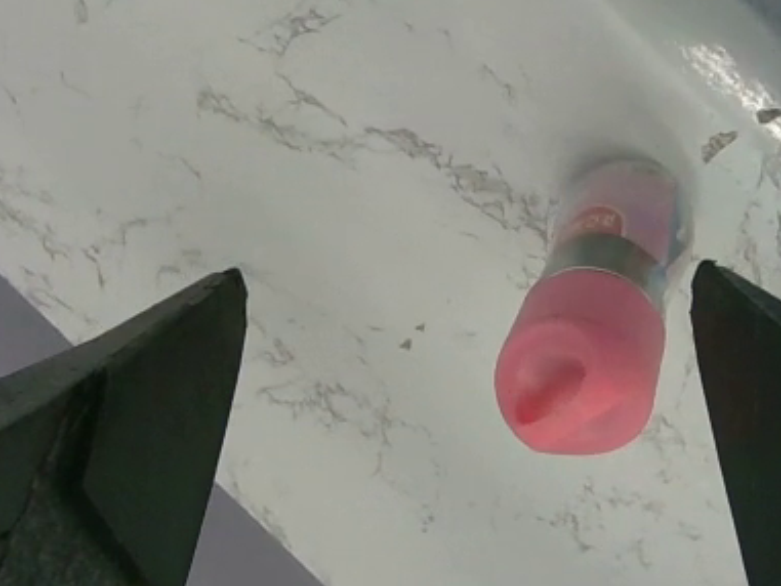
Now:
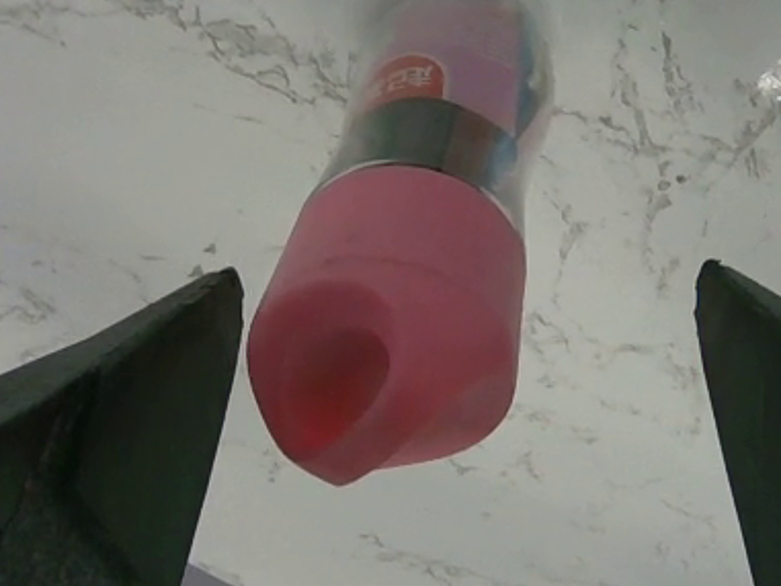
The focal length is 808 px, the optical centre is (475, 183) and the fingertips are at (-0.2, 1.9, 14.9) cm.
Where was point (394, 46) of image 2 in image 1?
[588, 198]
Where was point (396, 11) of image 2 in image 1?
[590, 175]
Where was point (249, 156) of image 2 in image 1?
[464, 262]
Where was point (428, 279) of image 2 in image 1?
[611, 334]
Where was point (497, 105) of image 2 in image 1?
[656, 245]
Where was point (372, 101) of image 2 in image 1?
[573, 232]
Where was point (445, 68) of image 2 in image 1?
[624, 217]
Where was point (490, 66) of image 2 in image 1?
[653, 219]
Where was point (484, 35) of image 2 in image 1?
[650, 198]
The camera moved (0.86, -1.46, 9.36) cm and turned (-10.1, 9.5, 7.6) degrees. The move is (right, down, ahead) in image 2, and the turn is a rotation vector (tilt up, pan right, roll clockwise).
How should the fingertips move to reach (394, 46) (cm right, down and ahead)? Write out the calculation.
In image 1: (588, 198)
Lens distortion: small
With the camera's turn undone = (588, 198) rotated by (10.1, -9.5, -7.6) degrees = (445, 49)
Parallax in x = 445 - 394 = 51 px
Pixels from centre = 445 - 475 = -30 px
Depth = (focal length × move right - pixels from centre × move ahead) / parallax = (808 × 0.86 - (-30) × 9.36) / 51 = (694.88 - (-280.8)) / 51 = 975.68 / 51 = 19.1 cm
Right of the camera = (x - centre x) × depth / focal length = (394 - 475) × 19.1 / 808 = -1.9 cm
Down from the camera = (y - centre y) × depth / focal length = (46 - 183) × 19.1 / 808 = -3.2 cm
From the fingertips = (right, down, depth) - fingertips = (-1.9, -3.2, 19.1) - (-0.2, 1.9, 14.9) = (-1.7, -5.1, 4.2) cm
Between the fingers? no
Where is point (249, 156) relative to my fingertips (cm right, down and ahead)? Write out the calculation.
In image 1: (464, 262)
Lens distortion: small
With the camera's turn undone = (464, 262) rotated by (10.1, -9.5, -7.6) degrees = (330, 129)
Parallax in x = 330 - 249 = 81 px
Pixels from centre = 330 - 475 = -145 px
Depth = (focal length × move right - pixels from centre × move ahead) / parallax = (808 × 0.86 - (-145) × 9.36) / 81 = (694.88 - (-1357.2)) / 81 = 2052.08 / 81 = 25.3 cm
Right of the camera = (x - centre x) × depth / focal length = (249 - 475) × 25.3 / 808 = -7.1 cm
Down from the camera = (y - centre y) × depth / focal length = (156 - 183) × 25.3 / 808 = -0.8 cm
From the fingertips = (right, down, depth) - fingertips = (-7.1, -0.8, 25.3) - (-0.2, 1.9, 14.9) = (-6.9, -2.7, 10.4) cm
Between the fingers? no
